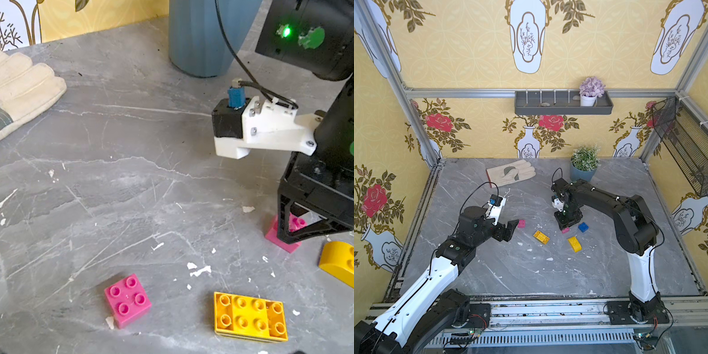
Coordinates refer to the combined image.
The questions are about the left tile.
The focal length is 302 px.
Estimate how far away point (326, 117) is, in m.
0.23
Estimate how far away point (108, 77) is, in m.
0.46
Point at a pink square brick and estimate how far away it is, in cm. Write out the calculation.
Location: (126, 300)
Edge pixels: (112, 309), (145, 290)
Size in the image = √((145 - 112)² + (309 - 290)²) = 38 px
Actual size ≈ 3.1 cm
Depth = focal length · actual size / size in the image = 302 · 3.1 / 38 = 24.6 cm
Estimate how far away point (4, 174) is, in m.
0.34
